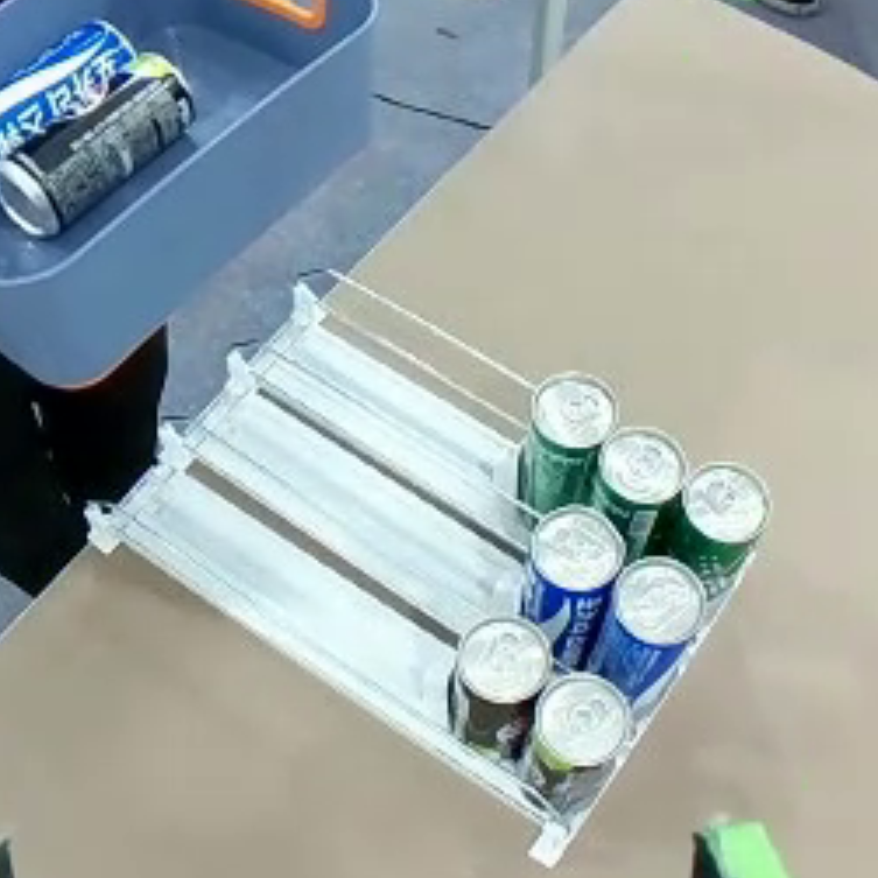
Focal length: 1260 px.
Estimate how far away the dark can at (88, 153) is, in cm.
72.2
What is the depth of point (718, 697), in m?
0.79
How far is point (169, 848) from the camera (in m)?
0.75
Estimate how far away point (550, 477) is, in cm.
75.5
